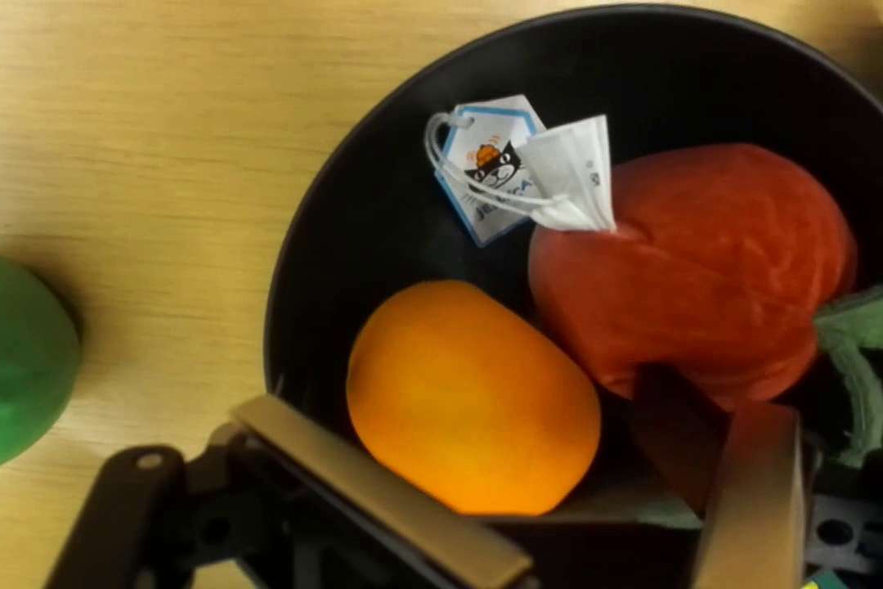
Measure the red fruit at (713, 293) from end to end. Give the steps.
Actual span ~ 6.9 cm
Opposite edges: (618, 166), (785, 389)
Span in the image = sqrt((785 - 618)**2 + (389 - 166)**2) = 279 px
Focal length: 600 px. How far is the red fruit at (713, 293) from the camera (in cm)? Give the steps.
Distance = focal length * actual span / span in the image = 600 * 6.9 / 279 = 14.8 cm
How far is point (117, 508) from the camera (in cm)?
9.0
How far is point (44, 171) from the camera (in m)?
0.219
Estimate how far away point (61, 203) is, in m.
0.221
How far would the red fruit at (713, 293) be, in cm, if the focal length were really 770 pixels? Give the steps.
Distance = focal length * actual span / span in the image = 770 * 6.9 / 279 = 19.0 cm
